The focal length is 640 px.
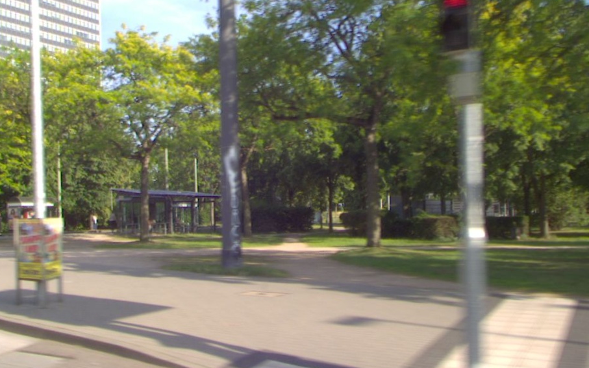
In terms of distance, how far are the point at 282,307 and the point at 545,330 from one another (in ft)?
11.2

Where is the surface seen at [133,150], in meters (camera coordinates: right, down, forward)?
(-9.36, -1.84, 36.25)

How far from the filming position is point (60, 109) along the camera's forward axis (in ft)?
97.8

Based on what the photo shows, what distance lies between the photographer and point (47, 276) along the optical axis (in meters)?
8.92

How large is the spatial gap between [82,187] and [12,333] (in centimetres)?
5473

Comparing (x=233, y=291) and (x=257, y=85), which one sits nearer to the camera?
(x=233, y=291)

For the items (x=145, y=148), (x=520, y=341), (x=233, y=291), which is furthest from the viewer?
(x=145, y=148)

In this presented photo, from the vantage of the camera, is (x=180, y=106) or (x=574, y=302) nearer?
(x=574, y=302)

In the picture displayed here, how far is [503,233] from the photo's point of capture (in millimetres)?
38193

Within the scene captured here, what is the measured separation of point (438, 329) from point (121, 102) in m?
26.2

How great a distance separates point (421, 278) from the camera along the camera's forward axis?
13098mm

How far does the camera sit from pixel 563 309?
29.6ft

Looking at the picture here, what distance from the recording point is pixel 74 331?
23.6 ft

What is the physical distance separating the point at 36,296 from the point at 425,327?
20.3 ft

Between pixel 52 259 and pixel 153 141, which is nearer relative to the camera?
pixel 52 259

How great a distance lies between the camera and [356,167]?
49226 millimetres

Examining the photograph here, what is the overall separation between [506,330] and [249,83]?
1473 centimetres

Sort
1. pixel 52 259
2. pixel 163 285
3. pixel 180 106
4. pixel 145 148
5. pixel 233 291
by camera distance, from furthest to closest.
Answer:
pixel 145 148, pixel 180 106, pixel 163 285, pixel 233 291, pixel 52 259

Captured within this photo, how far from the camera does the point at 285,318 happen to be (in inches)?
327

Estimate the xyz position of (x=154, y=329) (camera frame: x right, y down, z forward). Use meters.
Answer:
(-1.67, 1.66, 7.40)

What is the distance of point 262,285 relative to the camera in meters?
12.0

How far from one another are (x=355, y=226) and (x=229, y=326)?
108 ft

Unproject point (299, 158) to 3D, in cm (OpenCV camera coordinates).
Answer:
(28, -184, 4801)
